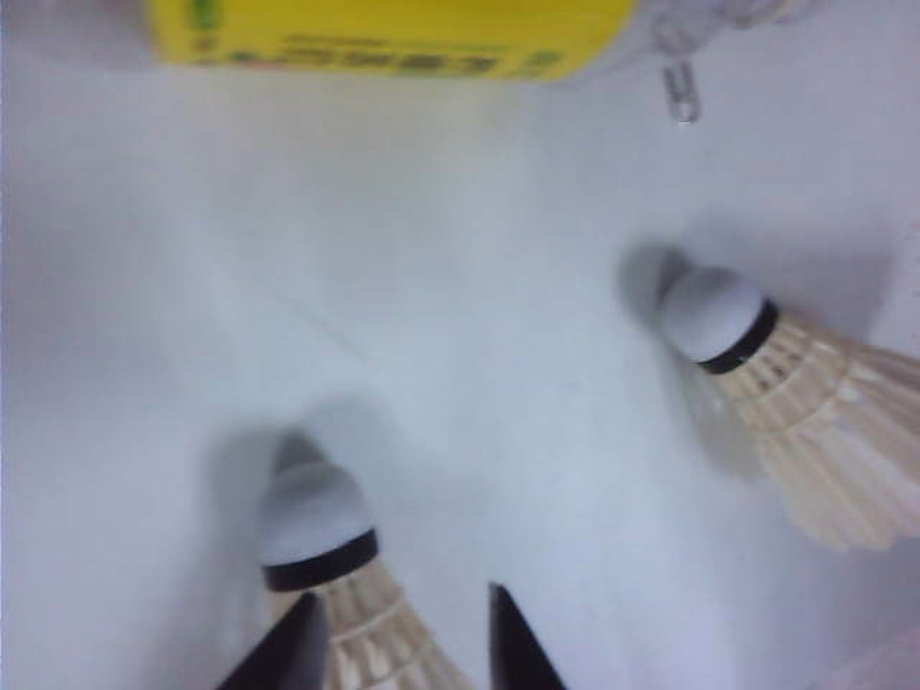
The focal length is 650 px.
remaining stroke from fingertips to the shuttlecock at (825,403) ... 82 mm
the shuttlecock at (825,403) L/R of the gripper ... right
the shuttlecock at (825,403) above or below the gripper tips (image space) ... above
